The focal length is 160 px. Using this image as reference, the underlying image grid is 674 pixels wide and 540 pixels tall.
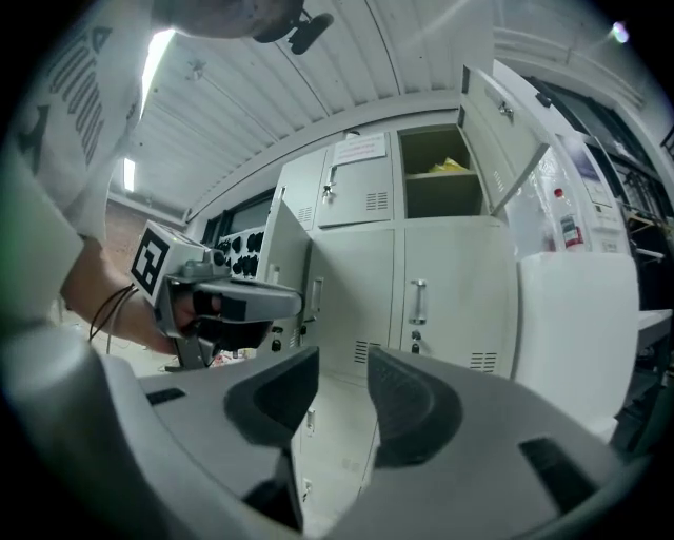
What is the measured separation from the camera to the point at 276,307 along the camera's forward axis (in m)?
0.140

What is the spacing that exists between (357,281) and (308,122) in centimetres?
186.8

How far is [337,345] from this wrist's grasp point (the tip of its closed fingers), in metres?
0.354

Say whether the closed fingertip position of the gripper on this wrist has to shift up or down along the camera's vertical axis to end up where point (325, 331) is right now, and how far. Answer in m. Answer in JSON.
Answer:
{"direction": "down", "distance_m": 0.128}

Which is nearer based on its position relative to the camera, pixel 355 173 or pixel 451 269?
pixel 451 269

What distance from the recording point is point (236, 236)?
2303 millimetres

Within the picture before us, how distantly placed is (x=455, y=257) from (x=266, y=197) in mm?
2535

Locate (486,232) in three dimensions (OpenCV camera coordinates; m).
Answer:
(0.363, -0.093, 0.319)

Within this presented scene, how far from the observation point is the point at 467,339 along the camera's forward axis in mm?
294

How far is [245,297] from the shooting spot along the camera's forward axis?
0.128m

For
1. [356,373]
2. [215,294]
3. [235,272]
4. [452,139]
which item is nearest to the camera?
[215,294]

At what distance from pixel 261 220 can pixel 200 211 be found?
2.113m

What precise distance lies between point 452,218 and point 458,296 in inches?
7.96

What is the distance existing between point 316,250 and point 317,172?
0.370m

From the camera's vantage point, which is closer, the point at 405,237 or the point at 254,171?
the point at 405,237

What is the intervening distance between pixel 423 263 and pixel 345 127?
155.2 centimetres

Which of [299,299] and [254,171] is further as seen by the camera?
[254,171]

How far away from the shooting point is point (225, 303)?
12.2cm

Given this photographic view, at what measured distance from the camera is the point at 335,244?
49.2 centimetres

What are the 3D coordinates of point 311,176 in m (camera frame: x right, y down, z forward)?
(-0.138, -0.402, 0.631)

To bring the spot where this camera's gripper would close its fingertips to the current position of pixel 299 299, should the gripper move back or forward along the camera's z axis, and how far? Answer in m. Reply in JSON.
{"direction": "forward", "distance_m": 0.048}

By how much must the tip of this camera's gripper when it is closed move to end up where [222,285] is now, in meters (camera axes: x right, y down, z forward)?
(-0.109, -0.037, 0.026)

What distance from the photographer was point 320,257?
50.1 centimetres

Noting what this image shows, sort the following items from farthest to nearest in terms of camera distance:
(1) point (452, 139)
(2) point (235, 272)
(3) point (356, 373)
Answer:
(2) point (235, 272) > (1) point (452, 139) > (3) point (356, 373)

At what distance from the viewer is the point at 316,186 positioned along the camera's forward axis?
0.603 metres

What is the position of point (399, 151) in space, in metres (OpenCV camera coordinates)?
(0.200, -0.416, 0.472)

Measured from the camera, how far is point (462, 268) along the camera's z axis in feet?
1.087
